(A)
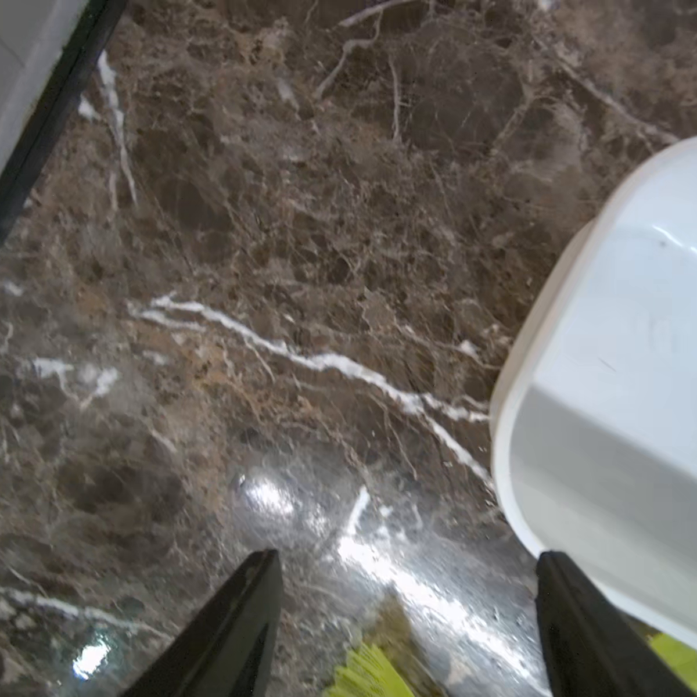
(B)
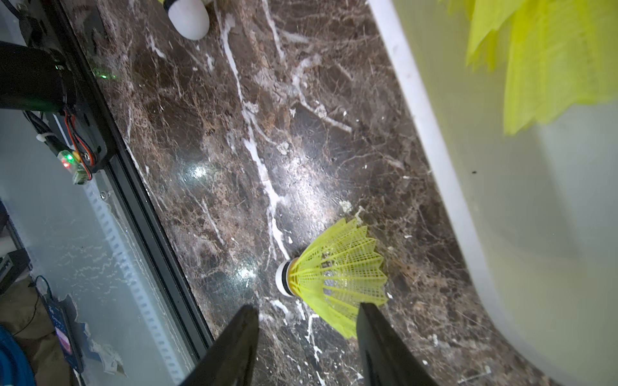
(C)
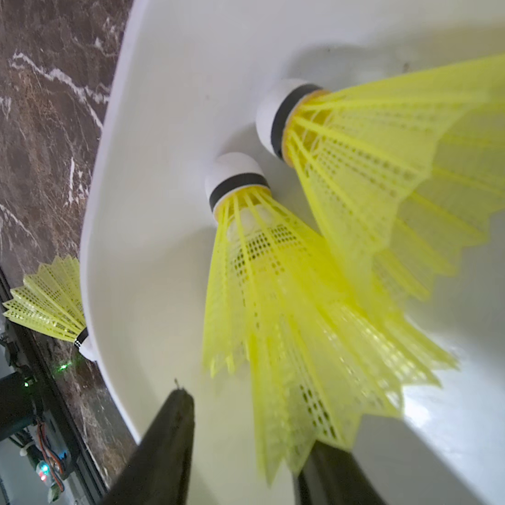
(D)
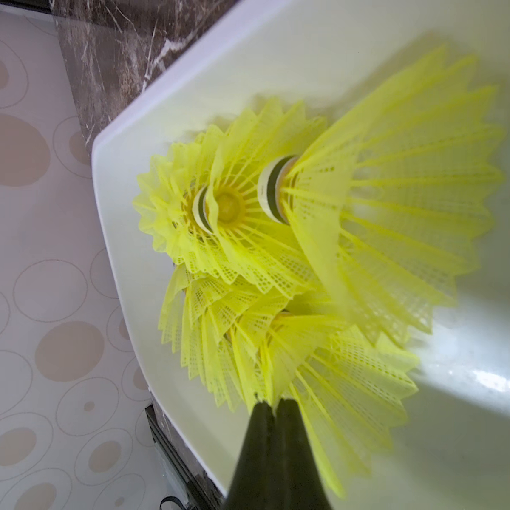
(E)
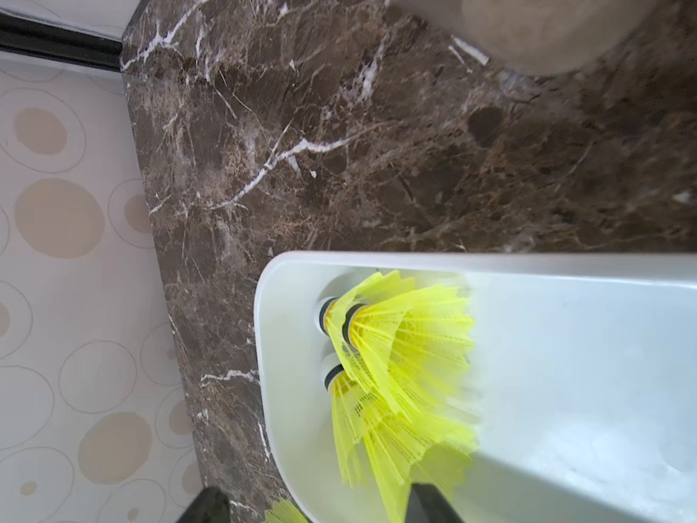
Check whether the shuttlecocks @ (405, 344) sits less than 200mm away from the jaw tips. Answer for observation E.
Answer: yes
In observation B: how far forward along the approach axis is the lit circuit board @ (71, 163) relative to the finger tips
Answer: 189mm
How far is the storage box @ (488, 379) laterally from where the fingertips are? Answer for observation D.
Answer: right by 72mm
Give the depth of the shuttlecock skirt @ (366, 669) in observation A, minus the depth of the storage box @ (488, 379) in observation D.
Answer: 119mm
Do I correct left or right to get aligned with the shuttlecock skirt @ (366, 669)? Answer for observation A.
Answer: left
